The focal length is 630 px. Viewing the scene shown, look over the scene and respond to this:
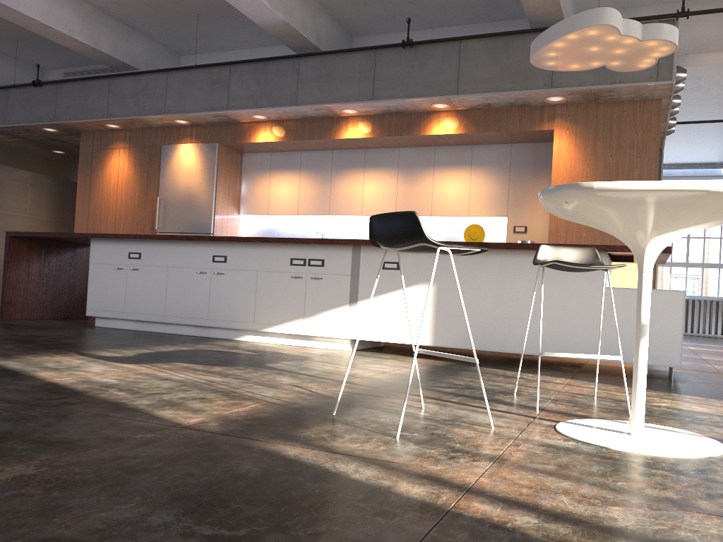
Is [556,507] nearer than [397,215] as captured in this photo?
Yes

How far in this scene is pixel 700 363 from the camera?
6.23 meters

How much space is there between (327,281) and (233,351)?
3.51 ft

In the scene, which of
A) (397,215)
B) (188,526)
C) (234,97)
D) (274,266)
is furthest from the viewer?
(234,97)

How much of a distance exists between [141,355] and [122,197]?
566cm

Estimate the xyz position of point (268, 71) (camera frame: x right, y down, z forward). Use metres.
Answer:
(-1.48, -2.63, 7.72)

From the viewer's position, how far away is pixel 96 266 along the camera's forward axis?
6.50 m

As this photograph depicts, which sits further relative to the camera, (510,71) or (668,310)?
(510,71)

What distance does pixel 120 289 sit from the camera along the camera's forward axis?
20.9 ft

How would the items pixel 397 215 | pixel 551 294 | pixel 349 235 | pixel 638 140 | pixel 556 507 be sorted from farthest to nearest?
pixel 349 235 > pixel 638 140 > pixel 551 294 > pixel 397 215 > pixel 556 507

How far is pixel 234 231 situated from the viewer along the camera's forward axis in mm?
8951

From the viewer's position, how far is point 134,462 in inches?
68.4

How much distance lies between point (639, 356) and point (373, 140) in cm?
593

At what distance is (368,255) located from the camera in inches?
211

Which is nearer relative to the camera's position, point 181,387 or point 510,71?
point 181,387

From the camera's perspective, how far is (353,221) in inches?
340

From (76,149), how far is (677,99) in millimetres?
9469

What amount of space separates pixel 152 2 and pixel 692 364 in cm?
748

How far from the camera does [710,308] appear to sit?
1430cm

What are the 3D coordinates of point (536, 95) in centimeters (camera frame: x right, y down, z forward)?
(157, -201, 665)

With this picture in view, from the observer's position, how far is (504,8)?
24.2ft

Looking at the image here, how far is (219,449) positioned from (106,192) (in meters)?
8.41

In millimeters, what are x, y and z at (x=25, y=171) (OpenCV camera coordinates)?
(-5741, -1795, 9884)
